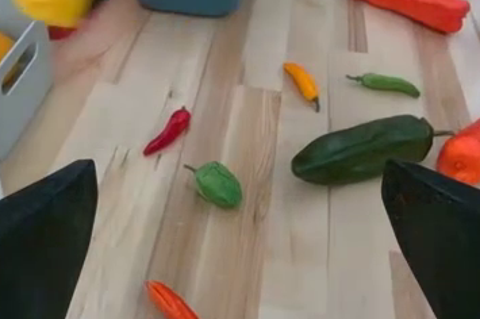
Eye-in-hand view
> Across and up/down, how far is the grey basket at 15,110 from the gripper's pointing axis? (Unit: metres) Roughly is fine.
Left 0.16 metres, then down 0.07 metres
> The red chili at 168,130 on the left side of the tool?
Yes
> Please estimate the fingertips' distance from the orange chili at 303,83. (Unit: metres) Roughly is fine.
0.32 metres
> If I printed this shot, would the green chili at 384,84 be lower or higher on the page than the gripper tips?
Higher
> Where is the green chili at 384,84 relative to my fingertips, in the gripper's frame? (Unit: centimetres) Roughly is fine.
Right 17 centimetres, then down 7 centimetres, then forward 31 centimetres
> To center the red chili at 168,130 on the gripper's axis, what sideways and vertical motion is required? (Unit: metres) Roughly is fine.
Left 0.04 metres, then down 0.09 metres
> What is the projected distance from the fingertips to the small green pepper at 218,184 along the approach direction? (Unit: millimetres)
186 millimetres
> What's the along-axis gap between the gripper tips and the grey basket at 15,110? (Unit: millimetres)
234 millimetres
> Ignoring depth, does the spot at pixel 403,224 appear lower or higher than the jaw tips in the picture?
Lower
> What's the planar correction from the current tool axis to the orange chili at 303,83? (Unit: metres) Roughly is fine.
Right 0.09 metres, then down 0.07 metres
